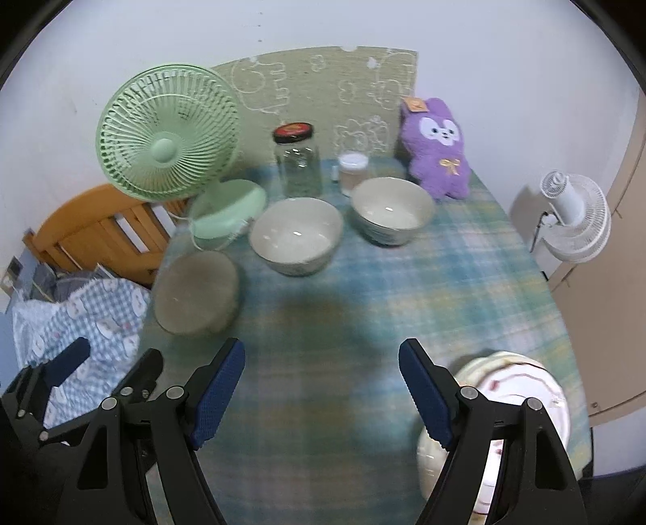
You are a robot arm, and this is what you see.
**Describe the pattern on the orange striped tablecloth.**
The tablecloth isn't orange striped; it has a plaid pattern in blue and green tones.

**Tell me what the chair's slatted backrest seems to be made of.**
Wood

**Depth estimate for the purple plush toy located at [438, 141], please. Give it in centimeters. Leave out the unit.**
38.6

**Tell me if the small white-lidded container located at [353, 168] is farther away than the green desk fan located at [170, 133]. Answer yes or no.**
yes

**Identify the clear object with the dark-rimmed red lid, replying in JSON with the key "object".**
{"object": "glass jar"}

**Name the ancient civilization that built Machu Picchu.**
Machu Picchu was built by the Inca civilization.

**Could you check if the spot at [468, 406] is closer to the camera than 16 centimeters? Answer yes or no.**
yes

